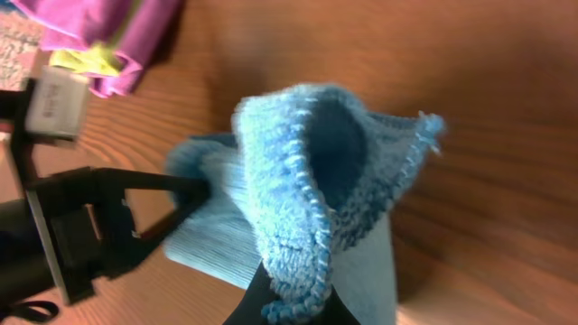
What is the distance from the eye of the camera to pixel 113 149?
1.191 feet

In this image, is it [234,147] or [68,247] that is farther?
[234,147]

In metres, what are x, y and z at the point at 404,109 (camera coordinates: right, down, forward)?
(0.071, -0.031, 0.177)

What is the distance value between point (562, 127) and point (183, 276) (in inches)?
10.82

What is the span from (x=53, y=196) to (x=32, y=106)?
5.8 centimetres

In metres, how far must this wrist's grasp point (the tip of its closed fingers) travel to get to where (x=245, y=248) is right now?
0.120

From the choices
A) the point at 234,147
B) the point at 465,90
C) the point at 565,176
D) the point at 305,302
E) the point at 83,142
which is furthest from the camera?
the point at 83,142

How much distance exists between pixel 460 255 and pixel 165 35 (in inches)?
14.19

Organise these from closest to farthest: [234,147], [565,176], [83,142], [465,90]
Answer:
[565,176] < [465,90] < [234,147] < [83,142]

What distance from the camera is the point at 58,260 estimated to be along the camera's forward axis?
137 mm

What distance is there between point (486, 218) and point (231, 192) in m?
0.157

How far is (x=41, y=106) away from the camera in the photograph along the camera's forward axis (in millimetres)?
161

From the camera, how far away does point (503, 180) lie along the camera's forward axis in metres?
0.144

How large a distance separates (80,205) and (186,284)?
132 mm

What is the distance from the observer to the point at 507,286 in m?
0.136

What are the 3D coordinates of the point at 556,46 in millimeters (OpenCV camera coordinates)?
(132, -56, 142)

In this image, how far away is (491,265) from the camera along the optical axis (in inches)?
5.55

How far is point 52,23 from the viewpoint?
0.295 metres

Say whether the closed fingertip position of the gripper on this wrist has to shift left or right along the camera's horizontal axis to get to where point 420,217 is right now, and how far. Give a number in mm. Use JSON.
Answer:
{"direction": "right", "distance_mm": 74}

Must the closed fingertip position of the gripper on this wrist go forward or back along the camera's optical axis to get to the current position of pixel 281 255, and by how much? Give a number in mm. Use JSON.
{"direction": "back", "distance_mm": 20}

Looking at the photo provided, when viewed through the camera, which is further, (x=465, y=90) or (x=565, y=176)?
(x=465, y=90)

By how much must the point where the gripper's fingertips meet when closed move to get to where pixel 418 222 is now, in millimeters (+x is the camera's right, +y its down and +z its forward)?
(73, -1, 67)

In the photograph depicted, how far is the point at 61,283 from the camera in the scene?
0.136 metres

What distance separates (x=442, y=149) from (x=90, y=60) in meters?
0.364

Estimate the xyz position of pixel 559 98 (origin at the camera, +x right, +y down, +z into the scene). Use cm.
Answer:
(13.0, -3.0, 13.8)

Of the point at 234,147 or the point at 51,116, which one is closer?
the point at 51,116

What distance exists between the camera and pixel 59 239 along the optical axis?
0.139m
